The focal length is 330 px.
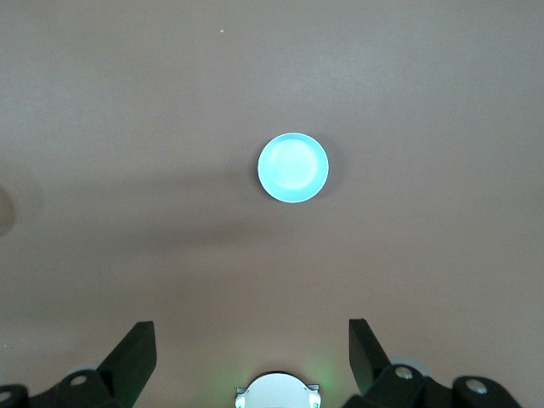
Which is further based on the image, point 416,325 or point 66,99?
point 416,325

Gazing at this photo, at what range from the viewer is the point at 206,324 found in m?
0.693

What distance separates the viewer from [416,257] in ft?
2.093

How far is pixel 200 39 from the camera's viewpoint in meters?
0.546

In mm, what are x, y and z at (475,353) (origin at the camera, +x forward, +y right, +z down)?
(691, 428, 314)

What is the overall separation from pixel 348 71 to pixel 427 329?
0.536 metres

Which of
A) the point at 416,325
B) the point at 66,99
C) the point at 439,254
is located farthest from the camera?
the point at 416,325

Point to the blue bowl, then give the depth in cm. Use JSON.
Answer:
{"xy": [293, 167], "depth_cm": 59.6}

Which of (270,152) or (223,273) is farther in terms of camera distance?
(223,273)

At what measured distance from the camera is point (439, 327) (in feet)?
2.224

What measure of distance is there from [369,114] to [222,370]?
2.011 feet

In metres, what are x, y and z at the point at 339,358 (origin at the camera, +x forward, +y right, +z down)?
(0.705, 0.141, 0.330)

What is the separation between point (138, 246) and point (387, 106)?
21.12 inches

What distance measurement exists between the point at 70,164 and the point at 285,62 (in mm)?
436

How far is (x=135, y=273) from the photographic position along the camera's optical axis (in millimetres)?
667

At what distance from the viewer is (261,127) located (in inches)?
22.91

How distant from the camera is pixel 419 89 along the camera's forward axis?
556mm

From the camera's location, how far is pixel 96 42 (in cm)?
55.2
